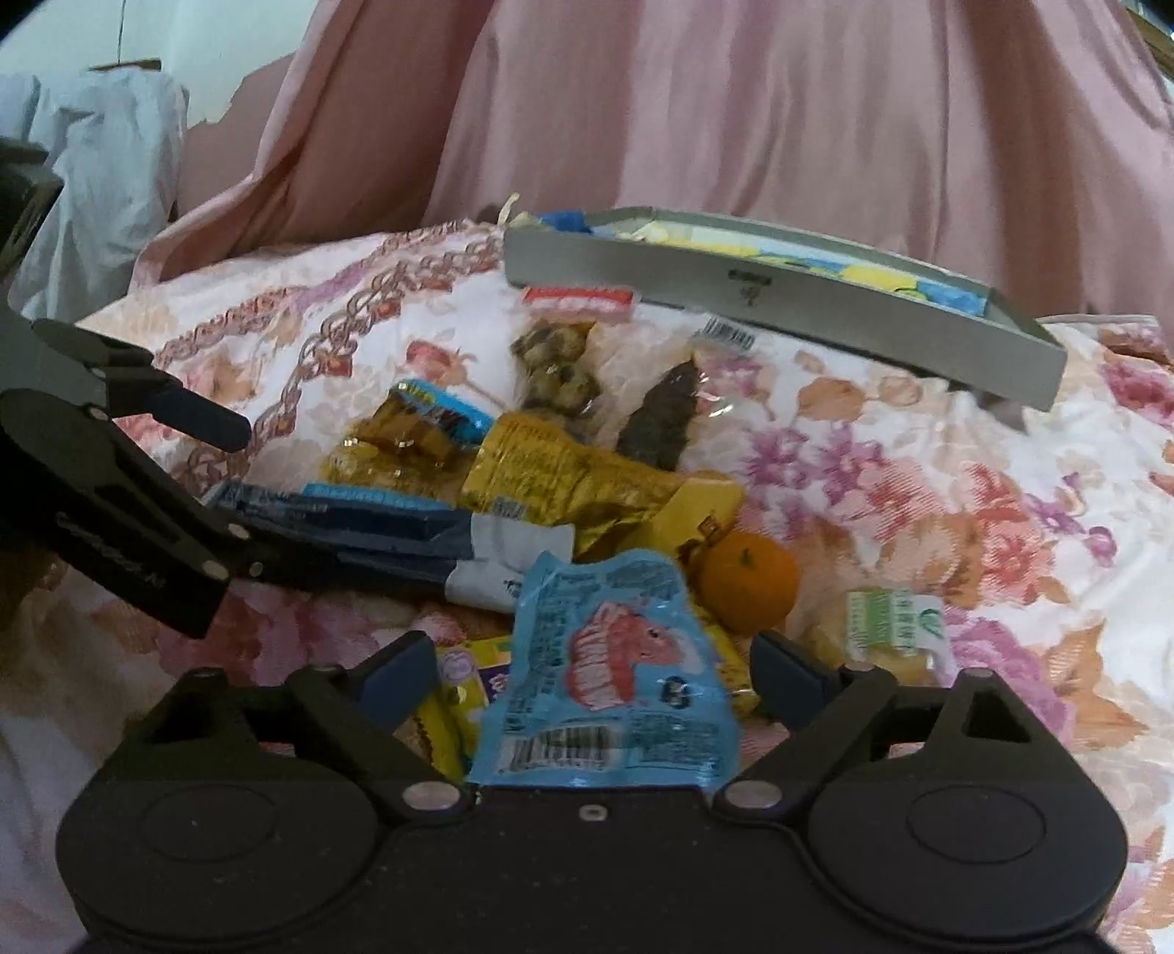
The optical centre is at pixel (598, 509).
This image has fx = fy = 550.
Q: Along the camera axes (x forward, y left, z up), how far is the light-blue snack packet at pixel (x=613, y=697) from the camera in each direction? Give signed values in inches.
A: (5.2, -0.2, -1.9)
